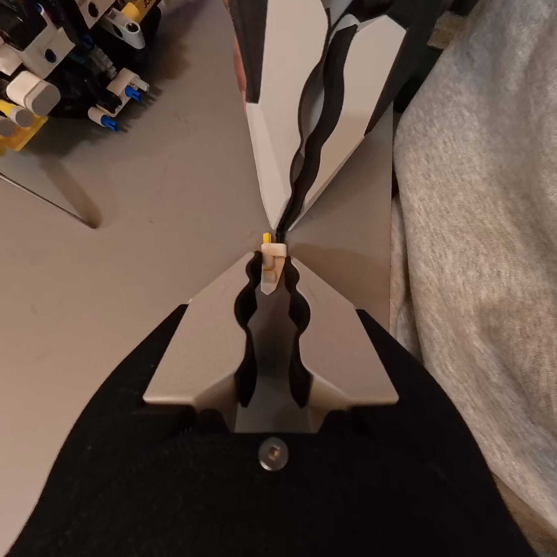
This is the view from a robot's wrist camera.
Between the surface at (289, 69) and the surface at (93, 11), how far is it in centimetres?
11.0 cm
Find which of the surface at (425, 156) and the surface at (266, 418) lies farther from the camera.
The surface at (425, 156)
Depth check: is the surface at (289, 69) in front of the surface at (230, 255) from the camera's point of view? (yes/no)
Yes
Please report the distance between the lens and the surface at (93, 11). (Unit: centimetres)
12.6 cm
How far does the surface at (19, 356) lie from the point of view of this shot in centimetres?
12.0 cm
Give me the range from the camera to the surface at (279, 140). (Unit: centimetres)
11.7 cm
